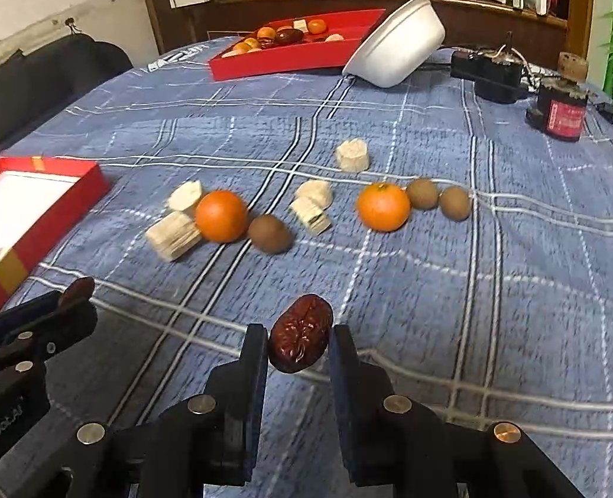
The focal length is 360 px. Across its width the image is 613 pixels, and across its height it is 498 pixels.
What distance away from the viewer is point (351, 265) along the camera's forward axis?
0.206 metres

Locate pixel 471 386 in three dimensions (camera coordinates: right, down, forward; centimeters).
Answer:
(7.5, 6.2, 14.5)

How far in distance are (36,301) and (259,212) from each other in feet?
0.512

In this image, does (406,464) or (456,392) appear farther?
(456,392)

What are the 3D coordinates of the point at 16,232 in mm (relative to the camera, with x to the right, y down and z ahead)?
(-275, -16, 265)

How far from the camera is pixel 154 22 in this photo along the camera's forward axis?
1186mm

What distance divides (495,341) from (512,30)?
0.682 m

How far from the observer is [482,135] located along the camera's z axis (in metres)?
0.297

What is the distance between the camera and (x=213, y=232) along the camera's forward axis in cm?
21.7

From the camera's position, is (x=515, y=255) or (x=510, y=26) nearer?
(x=515, y=255)

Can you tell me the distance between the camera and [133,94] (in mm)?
500

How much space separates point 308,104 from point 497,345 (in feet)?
1.021

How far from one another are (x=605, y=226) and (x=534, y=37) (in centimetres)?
55.5

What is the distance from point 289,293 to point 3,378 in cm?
14.7

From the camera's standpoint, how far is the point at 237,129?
0.336 meters

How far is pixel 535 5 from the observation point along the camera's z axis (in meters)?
0.469

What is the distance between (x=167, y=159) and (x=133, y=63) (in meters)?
1.430

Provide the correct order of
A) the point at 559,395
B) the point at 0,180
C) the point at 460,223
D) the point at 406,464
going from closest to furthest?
the point at 406,464
the point at 559,395
the point at 460,223
the point at 0,180

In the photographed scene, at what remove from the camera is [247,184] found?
0.273m

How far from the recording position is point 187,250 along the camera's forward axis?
0.228 meters

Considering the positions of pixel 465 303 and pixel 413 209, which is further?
pixel 413 209

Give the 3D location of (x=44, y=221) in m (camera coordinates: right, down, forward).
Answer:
(-0.210, -0.022, 0.236)

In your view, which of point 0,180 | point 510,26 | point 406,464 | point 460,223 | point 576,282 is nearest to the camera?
point 406,464
